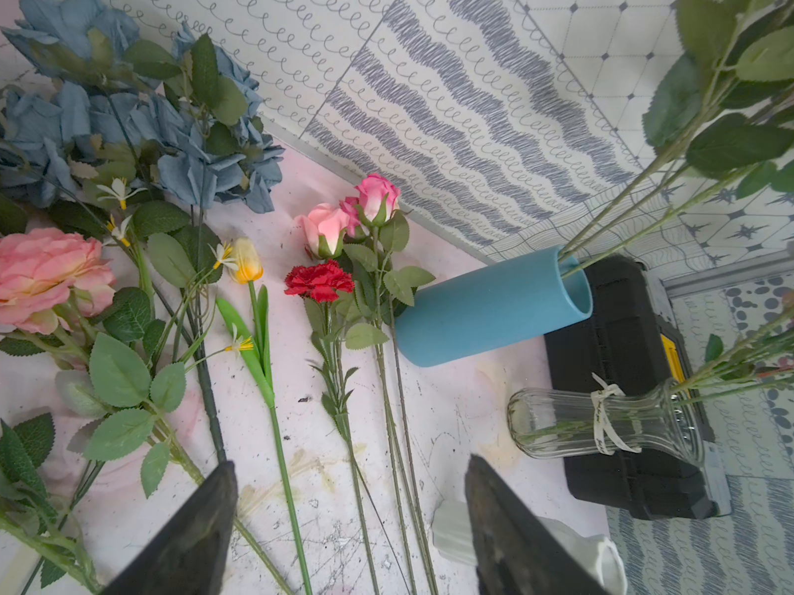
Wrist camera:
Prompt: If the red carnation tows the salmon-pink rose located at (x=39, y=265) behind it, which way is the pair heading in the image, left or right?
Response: right

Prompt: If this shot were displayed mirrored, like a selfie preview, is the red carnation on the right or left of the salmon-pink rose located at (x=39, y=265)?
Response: left

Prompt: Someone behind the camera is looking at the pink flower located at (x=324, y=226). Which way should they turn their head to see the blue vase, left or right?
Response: right

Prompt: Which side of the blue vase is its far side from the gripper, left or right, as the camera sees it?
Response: right

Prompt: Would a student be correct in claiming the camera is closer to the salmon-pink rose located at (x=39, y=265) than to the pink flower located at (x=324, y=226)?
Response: yes

